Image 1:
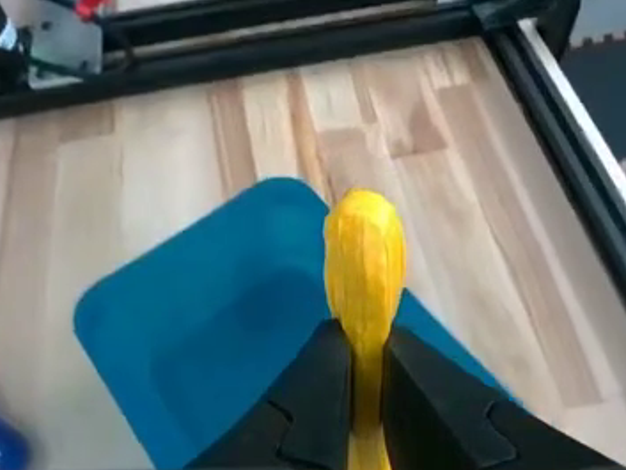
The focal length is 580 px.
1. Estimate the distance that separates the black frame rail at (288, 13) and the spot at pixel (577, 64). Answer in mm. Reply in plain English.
Taking depth into account, the black frame rail at (288, 13) and the spot at pixel (577, 64) are 1399 mm apart.
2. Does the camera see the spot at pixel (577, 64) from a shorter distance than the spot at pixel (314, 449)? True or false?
false
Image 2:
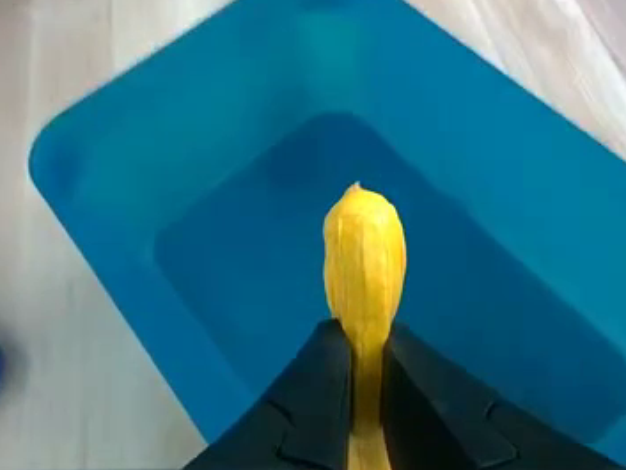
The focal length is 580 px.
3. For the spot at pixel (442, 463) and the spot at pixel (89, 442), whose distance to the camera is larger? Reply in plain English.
Between the spot at pixel (442, 463) and the spot at pixel (89, 442), the more distant from the lens is the spot at pixel (89, 442).
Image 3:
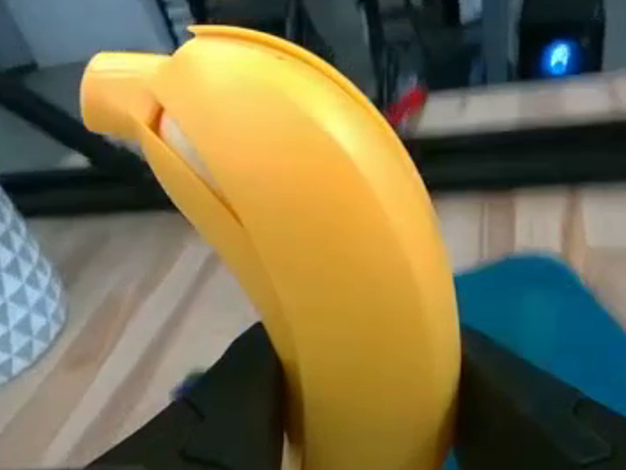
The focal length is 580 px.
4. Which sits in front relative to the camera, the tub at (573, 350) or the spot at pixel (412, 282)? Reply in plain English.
Between the tub at (573, 350) and the spot at pixel (412, 282), the one more in the foreground is the spot at pixel (412, 282).
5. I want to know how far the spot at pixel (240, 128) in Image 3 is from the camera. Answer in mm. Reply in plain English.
The range from the camera to the spot at pixel (240, 128) in Image 3 is 82 mm.
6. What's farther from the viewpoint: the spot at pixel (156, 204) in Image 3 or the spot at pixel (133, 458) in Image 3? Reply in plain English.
Between the spot at pixel (156, 204) in Image 3 and the spot at pixel (133, 458) in Image 3, the more distant from the lens is the spot at pixel (156, 204) in Image 3.
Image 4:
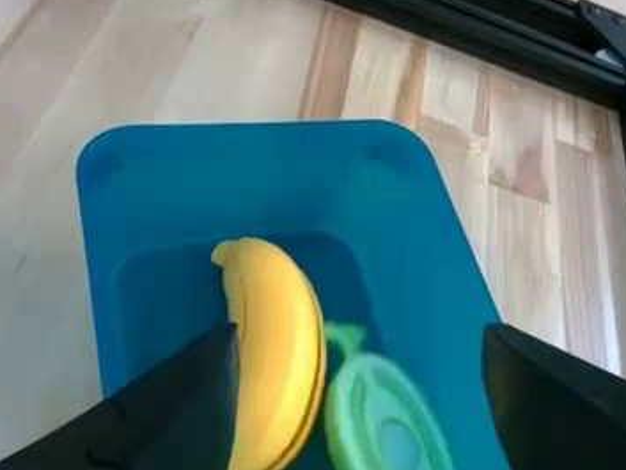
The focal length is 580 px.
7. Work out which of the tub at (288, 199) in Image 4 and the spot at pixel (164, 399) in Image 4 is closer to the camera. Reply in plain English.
For the tub at (288, 199) in Image 4 versus the spot at pixel (164, 399) in Image 4, closer to the camera is the spot at pixel (164, 399) in Image 4.
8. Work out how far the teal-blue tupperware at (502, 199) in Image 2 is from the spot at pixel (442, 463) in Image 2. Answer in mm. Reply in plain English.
The teal-blue tupperware at (502, 199) in Image 2 and the spot at pixel (442, 463) in Image 2 are 150 mm apart.
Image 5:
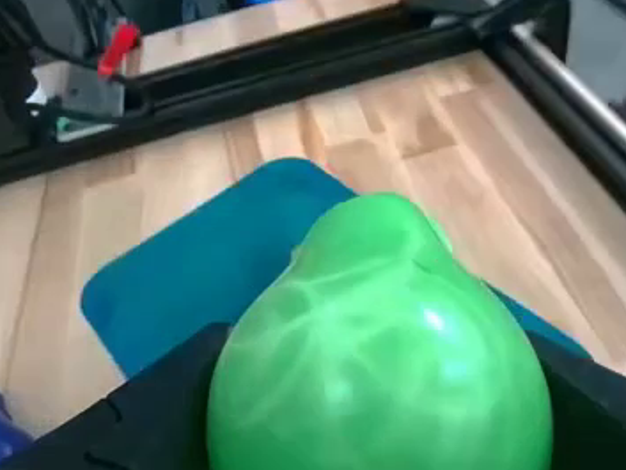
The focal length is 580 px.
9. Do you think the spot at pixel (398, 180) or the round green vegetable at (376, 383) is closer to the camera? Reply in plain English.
In this photo, of the spot at pixel (398, 180) and the round green vegetable at (376, 383), the one closer to the camera is the round green vegetable at (376, 383).
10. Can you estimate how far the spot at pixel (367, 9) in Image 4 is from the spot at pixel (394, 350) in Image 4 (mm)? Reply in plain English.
The spot at pixel (394, 350) in Image 4 and the spot at pixel (367, 9) in Image 4 are 221 mm apart.
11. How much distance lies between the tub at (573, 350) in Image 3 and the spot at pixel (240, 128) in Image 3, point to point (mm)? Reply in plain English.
The real-world distance between the tub at (573, 350) in Image 3 and the spot at pixel (240, 128) in Image 3 is approximately 244 mm.
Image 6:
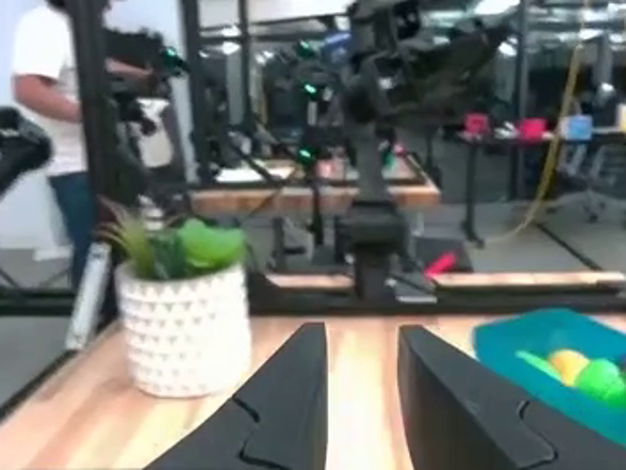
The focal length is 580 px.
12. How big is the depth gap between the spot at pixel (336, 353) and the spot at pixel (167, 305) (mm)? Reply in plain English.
Depth-wise, the spot at pixel (336, 353) exceeds the spot at pixel (167, 305) by 113 mm.
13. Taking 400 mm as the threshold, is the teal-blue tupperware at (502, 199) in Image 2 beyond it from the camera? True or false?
false
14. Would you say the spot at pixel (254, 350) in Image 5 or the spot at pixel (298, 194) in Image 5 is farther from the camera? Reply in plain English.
Of the pair the spot at pixel (254, 350) in Image 5 and the spot at pixel (298, 194) in Image 5, the one farther out is the spot at pixel (298, 194) in Image 5.
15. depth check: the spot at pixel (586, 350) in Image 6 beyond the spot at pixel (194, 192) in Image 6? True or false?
false
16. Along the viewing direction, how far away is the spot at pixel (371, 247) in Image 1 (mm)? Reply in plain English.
The scene depth at the spot at pixel (371, 247) in Image 1 is 102 mm.
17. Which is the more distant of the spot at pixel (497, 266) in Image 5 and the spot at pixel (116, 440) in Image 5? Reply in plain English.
Of the spot at pixel (497, 266) in Image 5 and the spot at pixel (116, 440) in Image 5, the one farther from the camera is the spot at pixel (497, 266) in Image 5.
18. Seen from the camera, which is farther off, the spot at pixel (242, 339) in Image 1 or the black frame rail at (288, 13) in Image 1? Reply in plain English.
Measured from the camera, the farther of the spot at pixel (242, 339) in Image 1 and the black frame rail at (288, 13) in Image 1 is the black frame rail at (288, 13) in Image 1.
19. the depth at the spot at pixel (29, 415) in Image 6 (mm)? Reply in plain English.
The range from the camera to the spot at pixel (29, 415) in Image 6 is 560 mm.
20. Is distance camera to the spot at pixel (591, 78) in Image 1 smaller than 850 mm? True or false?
false
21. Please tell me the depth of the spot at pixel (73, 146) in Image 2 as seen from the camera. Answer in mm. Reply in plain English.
By my estimate, the spot at pixel (73, 146) in Image 2 is 188 mm from the camera.
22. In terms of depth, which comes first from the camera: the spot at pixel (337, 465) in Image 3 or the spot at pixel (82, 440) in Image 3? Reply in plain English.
When the spot at pixel (337, 465) in Image 3 and the spot at pixel (82, 440) in Image 3 are compared by distance to the camera, the closer is the spot at pixel (337, 465) in Image 3.
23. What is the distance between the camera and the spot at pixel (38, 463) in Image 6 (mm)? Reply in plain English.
From the lens, the spot at pixel (38, 463) in Image 6 is about 481 mm away.
